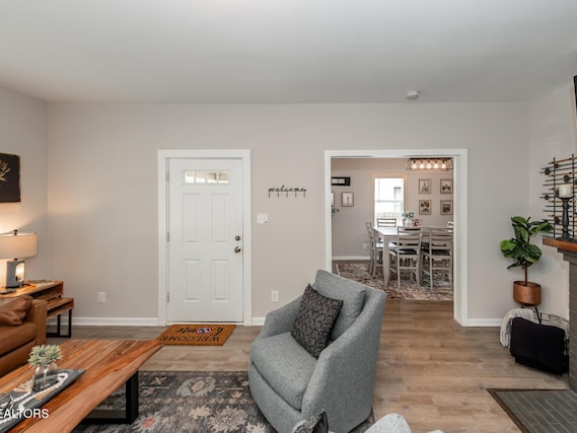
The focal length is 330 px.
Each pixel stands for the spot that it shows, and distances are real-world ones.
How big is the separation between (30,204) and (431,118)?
4465mm

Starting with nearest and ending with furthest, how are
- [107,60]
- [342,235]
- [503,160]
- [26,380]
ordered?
1. [26,380]
2. [107,60]
3. [503,160]
4. [342,235]

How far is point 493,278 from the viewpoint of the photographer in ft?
12.4

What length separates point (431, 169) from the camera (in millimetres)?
7770

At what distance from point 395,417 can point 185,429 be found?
1.59 m

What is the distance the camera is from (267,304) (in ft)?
12.4

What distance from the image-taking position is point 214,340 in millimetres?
3337

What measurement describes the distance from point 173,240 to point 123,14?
2.38 meters

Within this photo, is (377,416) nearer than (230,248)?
Yes

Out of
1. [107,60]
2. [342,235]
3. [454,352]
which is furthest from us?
[342,235]

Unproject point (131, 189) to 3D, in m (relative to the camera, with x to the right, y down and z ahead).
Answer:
(-1.79, -0.31, 3.73)

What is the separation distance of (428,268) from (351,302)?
4.49 metres

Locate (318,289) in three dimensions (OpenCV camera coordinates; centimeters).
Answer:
(23, 56, 254)

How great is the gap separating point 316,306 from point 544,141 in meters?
3.10

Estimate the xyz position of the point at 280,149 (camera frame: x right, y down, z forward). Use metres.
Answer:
(-0.09, -0.75, 3.74)

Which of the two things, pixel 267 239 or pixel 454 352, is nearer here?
pixel 454 352

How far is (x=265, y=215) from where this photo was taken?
376 centimetres

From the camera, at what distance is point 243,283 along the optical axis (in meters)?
3.77

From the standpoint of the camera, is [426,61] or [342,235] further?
[342,235]

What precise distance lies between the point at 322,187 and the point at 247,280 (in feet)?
4.45

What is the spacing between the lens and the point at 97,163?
12.2ft

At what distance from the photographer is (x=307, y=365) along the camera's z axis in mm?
2012

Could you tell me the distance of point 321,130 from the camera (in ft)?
12.3
